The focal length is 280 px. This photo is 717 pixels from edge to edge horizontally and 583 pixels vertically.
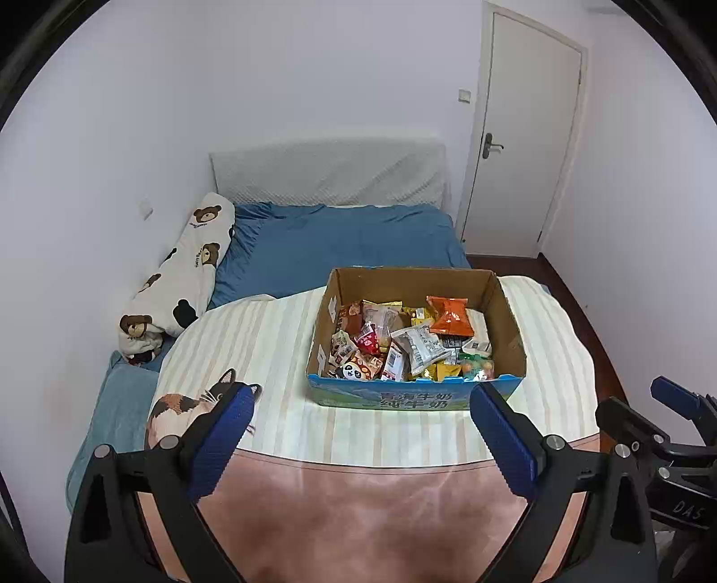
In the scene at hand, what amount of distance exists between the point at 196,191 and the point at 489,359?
1677mm

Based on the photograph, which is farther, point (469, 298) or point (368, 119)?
point (368, 119)

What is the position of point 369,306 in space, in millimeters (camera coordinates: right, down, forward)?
(23, 7, 568)

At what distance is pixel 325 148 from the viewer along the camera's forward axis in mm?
1475

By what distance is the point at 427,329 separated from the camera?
0.49m

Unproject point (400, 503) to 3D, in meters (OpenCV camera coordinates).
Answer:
(0.066, 0.310, 0.342)

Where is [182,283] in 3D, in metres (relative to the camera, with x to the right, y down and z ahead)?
(-0.759, -0.086, 1.017)

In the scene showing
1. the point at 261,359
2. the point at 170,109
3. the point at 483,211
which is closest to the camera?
the point at 261,359

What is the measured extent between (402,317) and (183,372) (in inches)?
18.76

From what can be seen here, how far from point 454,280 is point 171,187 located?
4.624 ft

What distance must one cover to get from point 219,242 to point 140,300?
20.82 inches

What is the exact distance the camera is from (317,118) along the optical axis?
4.549 ft

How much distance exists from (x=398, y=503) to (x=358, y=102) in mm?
1790

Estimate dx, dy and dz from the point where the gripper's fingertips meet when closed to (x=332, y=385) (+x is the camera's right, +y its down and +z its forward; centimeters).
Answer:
(-3.8, 8.7, 26.1)

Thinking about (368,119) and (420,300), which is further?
(368,119)

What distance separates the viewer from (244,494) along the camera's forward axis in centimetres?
34.1

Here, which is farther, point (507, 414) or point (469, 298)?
point (469, 298)

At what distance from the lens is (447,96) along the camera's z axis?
1.27m

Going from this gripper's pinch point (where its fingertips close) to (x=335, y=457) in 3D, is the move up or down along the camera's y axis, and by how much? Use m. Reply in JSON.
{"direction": "down", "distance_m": 0.213}

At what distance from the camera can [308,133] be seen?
1.46 meters

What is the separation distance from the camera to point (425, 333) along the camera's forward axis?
48.0cm

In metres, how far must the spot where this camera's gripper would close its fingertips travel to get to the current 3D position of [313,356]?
0.31

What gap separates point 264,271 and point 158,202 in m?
0.67

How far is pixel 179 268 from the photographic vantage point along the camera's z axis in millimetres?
1072

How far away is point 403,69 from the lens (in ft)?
3.79

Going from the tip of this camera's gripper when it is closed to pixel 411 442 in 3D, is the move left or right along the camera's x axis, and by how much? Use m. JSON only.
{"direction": "right", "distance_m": 0.087}

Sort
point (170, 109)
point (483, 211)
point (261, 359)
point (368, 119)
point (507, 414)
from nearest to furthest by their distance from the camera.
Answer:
point (507, 414) < point (261, 359) < point (170, 109) < point (368, 119) < point (483, 211)
